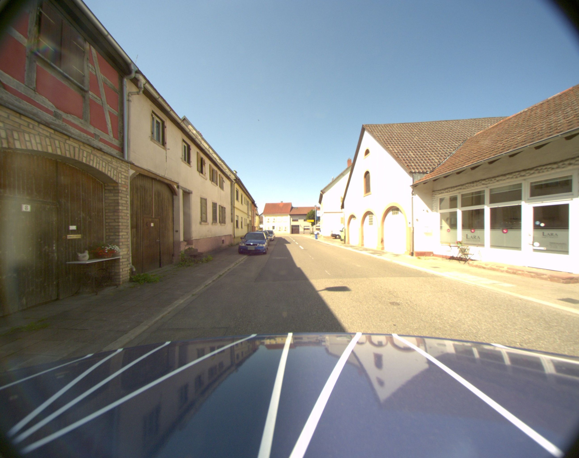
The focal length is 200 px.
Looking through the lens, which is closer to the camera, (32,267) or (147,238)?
(32,267)

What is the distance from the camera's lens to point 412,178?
438 inches

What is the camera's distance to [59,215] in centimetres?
424

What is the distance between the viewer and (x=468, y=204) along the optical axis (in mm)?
10459

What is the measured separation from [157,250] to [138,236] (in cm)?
127

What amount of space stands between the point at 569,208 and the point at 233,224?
65.1ft

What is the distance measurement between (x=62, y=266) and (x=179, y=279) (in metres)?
2.93

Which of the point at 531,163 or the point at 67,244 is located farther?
the point at 531,163

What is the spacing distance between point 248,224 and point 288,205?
46.0 m

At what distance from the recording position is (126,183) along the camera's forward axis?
5921 millimetres

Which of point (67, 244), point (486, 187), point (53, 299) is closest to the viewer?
point (53, 299)

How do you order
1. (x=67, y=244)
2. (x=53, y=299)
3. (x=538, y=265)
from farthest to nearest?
(x=538, y=265), (x=67, y=244), (x=53, y=299)

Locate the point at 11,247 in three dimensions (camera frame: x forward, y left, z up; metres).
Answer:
(3.47, 4.77, -0.28)

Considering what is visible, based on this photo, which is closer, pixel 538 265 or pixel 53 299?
pixel 53 299

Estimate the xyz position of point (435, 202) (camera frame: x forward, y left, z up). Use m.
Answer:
(10.71, -7.64, 1.51)

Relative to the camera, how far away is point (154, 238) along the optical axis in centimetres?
756

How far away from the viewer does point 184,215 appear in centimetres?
1013

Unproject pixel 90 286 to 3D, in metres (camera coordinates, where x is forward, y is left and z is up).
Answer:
(4.54, 4.48, -1.22)

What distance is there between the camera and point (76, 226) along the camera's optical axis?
4.60m

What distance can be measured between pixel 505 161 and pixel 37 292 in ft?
45.0

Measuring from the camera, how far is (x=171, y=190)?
27.8ft

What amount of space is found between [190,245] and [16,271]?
666 centimetres

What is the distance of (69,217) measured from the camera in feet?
14.6
